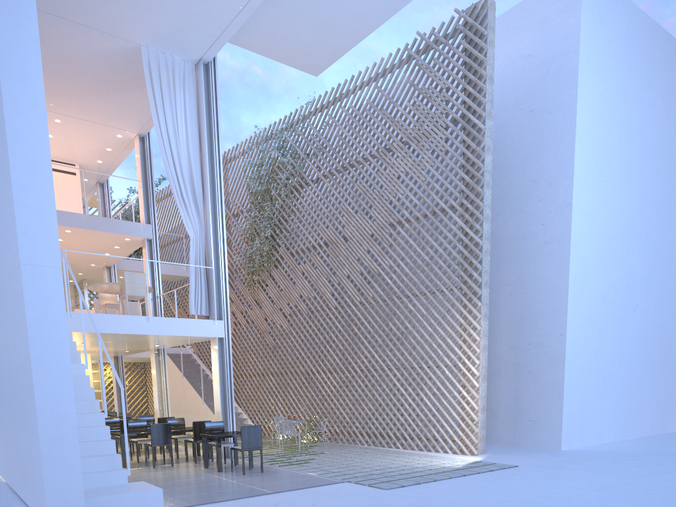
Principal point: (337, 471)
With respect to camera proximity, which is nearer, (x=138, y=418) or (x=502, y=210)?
(x=502, y=210)

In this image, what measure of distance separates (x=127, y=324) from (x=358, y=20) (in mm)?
3413

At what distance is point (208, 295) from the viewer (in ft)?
17.8

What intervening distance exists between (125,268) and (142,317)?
13.8 feet

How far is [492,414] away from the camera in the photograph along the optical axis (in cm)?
648

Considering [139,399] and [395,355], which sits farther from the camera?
[139,399]

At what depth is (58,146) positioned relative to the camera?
678cm

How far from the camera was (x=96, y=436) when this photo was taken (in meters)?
3.78

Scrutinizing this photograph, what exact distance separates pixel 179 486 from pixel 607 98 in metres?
5.80

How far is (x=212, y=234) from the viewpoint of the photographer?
17.5 feet

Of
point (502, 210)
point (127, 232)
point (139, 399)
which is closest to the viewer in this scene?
point (502, 210)

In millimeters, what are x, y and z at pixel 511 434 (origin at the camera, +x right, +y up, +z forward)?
(2018, 431, 6300)

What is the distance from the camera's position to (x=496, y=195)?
611 cm

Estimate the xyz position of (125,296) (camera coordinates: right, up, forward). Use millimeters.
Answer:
(-1952, 1617, 4996)

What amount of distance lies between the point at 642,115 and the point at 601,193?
122 centimetres

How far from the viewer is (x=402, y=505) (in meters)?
3.39

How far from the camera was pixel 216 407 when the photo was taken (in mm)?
5600

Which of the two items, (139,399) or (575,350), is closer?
(575,350)

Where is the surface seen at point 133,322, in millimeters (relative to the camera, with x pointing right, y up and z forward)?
(-1847, 1351, 4911)

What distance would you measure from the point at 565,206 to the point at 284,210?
356cm

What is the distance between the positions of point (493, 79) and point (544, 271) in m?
1.84

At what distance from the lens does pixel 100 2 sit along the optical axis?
168 inches

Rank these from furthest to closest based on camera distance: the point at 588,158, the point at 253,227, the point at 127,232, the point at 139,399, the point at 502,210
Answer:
the point at 139,399, the point at 253,227, the point at 127,232, the point at 502,210, the point at 588,158
